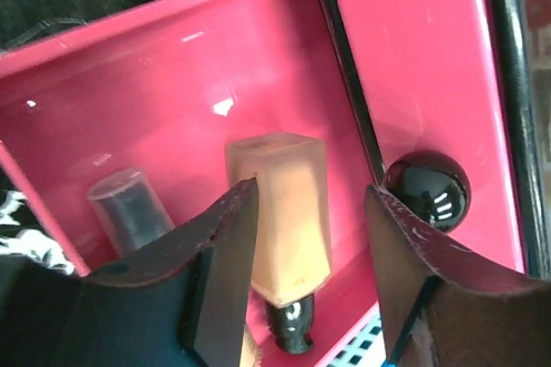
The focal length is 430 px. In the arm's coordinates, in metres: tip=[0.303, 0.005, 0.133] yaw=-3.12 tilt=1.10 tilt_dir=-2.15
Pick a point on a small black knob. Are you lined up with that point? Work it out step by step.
Small black knob: pixel (426, 180)
Where the gripper would land if lowered vertically: (260, 187)
Error right in the picture: about 0.018 m
Error up in the picture: about 0.007 m
Picture right, in the arm's axes = (cos(yaw), sin(yaw)) = (cos(-3.12), sin(-3.12)) = (-1.000, -0.022)
Picture up, in the arm's axes = (-sin(yaw), cos(yaw)) = (0.022, -1.000)
Move = error right * picture right + error up * picture up = 0.018 * (-1.000, -0.022) + 0.007 * (0.022, -1.000) = (-0.018, -0.007) m
Goal = tip + move = (0.303, 0.005) + (-0.018, -0.007) = (0.285, -0.002) m
Distance to move = sqrt((-0.018)^2 + (-0.007)^2) = 0.019 m
Lined up (within 0.02 m)? 0.019 < 0.02, so yes
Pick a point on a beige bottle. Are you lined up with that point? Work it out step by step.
Beige bottle: pixel (286, 161)
Where the gripper would land if lowered vertically: (260, 187)
Error right in the picture: about 0.012 m
Error up in the picture: about 0.009 m
Picture right, in the arm's axes = (cos(yaw), sin(yaw)) = (cos(-3.12), sin(-3.12)) = (-1.000, -0.022)
Picture up, in the arm's axes = (-sin(yaw), cos(yaw)) = (0.022, -1.000)
Move = error right * picture right + error up * picture up = 0.012 * (-1.000, -0.022) + 0.009 * (0.022, -1.000) = (-0.012, -0.009) m
Goal = tip + move = (0.303, 0.005) + (-0.012, -0.009) = (0.291, -0.004) m
Distance to move = sqrt((-0.012)^2 + (-0.009)^2) = 0.015 m
Lined up (within 0.02 m)? 0.015 < 0.02, so yes
